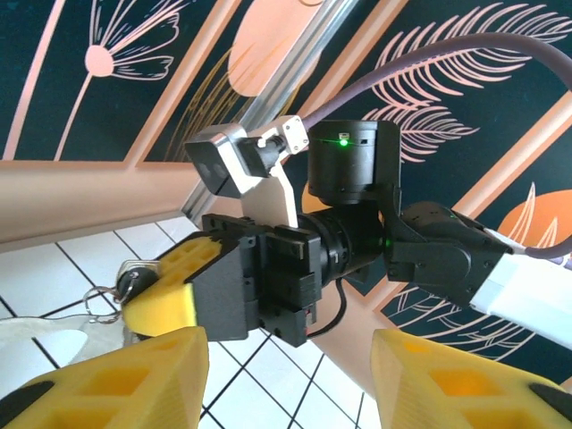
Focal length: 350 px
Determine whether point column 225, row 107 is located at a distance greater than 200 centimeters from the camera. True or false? false
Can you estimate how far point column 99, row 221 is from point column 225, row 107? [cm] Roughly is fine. Close to 29 centimeters.
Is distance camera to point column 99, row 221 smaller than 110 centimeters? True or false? true
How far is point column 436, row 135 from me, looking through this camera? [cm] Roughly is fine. Point column 436, row 135 sits about 65 centimeters away.
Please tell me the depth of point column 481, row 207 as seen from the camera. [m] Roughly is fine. It's roughly 0.64 meters from the lens.
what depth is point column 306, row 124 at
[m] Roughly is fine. Approximately 0.26 meters.
